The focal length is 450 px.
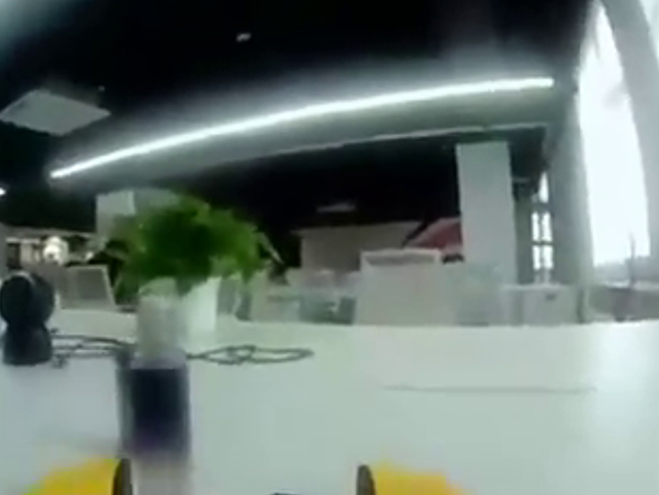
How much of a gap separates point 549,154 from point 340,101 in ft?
8.462

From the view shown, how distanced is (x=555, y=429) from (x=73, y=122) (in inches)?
171.75

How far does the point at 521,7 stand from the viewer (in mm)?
2699

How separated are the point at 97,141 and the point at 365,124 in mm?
2820

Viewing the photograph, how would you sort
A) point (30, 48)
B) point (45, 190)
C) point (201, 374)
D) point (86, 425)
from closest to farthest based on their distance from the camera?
point (86, 425) < point (201, 374) < point (30, 48) < point (45, 190)

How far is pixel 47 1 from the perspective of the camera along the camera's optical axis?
6.922ft

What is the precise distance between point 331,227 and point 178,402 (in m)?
4.910

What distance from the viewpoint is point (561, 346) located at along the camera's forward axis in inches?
26.21

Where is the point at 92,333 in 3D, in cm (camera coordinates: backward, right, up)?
(-88.5, -51.7, -19.3)

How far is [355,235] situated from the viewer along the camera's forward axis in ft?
16.674

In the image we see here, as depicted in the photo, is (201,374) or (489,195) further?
(489,195)

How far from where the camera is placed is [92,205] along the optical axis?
452.0 centimetres

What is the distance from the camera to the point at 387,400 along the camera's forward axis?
0.456 metres

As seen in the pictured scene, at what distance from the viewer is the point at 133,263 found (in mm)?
881

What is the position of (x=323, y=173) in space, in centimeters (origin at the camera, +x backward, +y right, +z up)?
(-513.7, -6.4, 84.1)

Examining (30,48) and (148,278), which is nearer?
(148,278)

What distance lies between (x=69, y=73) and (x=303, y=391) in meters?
3.568

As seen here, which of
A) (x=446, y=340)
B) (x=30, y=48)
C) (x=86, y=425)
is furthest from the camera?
(x=30, y=48)

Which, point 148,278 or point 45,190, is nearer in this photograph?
point 148,278

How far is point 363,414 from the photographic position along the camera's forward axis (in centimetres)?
40.8

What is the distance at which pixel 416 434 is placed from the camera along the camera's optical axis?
1.137ft

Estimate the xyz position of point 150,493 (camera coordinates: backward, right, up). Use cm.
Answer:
(-20.0, -9.1, -13.2)

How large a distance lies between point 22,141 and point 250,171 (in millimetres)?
2606
